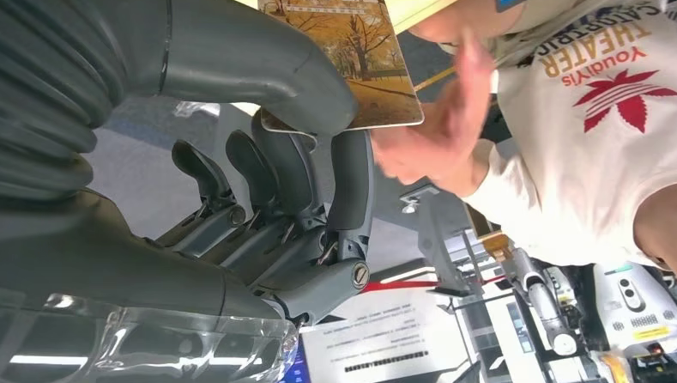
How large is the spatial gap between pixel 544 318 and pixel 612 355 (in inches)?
10.26

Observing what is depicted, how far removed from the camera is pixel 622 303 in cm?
143.2

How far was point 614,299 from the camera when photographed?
144.6 cm

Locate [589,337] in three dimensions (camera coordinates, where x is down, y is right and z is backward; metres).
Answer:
(0.601, 1.035, -1.489)

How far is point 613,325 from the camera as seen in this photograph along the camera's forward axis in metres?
1.433

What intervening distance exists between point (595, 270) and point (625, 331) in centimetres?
25.0

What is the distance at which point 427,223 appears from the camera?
3.560 metres

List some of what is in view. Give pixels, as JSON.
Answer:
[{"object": "room key", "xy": [348, 56]}]

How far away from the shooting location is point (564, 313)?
1557mm

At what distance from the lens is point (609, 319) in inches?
56.73

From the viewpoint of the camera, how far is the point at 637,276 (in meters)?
1.433

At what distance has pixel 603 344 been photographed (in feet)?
4.741

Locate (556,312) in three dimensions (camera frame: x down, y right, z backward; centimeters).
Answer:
(51.5, 93.0, -154.6)

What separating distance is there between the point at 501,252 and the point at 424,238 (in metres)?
1.347

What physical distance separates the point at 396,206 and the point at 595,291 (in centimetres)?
222.8
